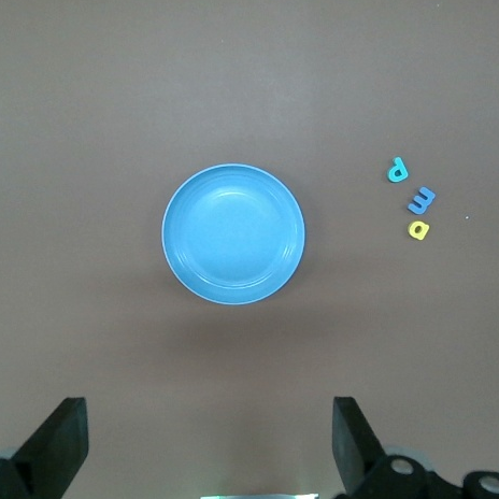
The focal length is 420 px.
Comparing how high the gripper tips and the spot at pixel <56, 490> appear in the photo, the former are higher.
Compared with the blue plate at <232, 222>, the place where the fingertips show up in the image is lower.
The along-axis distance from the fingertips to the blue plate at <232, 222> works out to 0.438 m.
